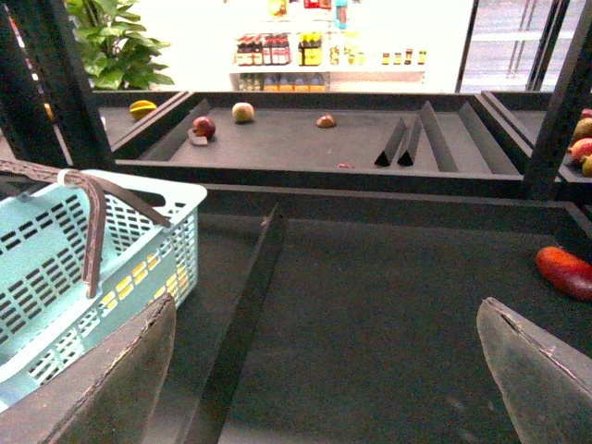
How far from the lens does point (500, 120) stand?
3.731 ft

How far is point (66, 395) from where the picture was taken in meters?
0.063

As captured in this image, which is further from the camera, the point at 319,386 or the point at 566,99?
the point at 566,99

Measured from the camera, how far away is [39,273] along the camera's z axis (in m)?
0.590

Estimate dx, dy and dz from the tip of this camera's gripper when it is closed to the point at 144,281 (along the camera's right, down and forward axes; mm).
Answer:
(-211, 52, 393)

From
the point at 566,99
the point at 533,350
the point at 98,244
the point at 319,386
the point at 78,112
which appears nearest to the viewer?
the point at 533,350

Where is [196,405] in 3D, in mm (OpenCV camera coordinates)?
(-119, 213, 436)

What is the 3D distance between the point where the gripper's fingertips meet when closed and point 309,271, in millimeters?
622

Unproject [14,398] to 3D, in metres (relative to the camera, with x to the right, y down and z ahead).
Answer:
(-0.254, 0.155, 0.329)

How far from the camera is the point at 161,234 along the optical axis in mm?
495

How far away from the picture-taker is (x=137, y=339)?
0.078 metres

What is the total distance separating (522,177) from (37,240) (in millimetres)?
972

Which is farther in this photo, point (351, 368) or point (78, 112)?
point (78, 112)

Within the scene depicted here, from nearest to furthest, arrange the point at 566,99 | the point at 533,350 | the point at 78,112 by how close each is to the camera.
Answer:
the point at 533,350 < the point at 566,99 < the point at 78,112

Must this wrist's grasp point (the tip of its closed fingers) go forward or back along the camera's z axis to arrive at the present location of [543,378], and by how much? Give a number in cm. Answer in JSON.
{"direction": "back", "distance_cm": 2.4}

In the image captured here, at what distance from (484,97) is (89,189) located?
4.530ft

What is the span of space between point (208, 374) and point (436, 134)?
105.9cm

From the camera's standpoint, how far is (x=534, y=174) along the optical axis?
78.6 cm

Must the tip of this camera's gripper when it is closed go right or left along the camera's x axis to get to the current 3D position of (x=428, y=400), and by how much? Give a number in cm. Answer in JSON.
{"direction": "right", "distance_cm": 17.1}

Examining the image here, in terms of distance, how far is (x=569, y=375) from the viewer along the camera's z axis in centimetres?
7.0

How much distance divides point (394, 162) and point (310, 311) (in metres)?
0.642

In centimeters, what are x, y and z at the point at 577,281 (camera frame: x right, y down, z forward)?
(48.1, 9.4, 62.3)

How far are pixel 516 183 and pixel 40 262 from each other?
0.953 meters

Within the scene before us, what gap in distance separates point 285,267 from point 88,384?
0.667m

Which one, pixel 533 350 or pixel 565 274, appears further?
pixel 565 274

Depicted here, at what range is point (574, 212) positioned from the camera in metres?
0.745

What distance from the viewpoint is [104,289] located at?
40.4 centimetres
